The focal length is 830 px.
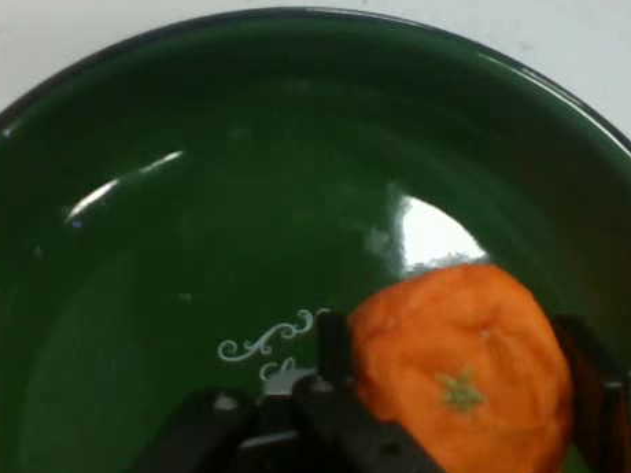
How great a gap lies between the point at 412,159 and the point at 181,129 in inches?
2.68

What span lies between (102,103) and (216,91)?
0.032 metres

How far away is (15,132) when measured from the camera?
0.685ft

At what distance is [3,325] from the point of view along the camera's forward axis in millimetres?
224

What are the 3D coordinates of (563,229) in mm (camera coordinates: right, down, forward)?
(71, -2, 240)

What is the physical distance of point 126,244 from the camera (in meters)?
0.238

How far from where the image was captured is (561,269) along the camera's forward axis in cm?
24.1

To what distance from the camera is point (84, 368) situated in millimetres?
226

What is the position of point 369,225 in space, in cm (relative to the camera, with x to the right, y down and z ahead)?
(1.6, -0.3, 24.4)

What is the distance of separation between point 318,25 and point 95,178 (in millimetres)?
76

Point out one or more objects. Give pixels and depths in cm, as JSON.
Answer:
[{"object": "green plate", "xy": [151, 331], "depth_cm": 23.0}]

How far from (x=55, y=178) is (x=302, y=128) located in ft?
0.233

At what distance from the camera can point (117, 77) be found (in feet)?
0.708

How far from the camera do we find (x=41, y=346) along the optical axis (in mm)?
228

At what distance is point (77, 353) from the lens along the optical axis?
227 mm
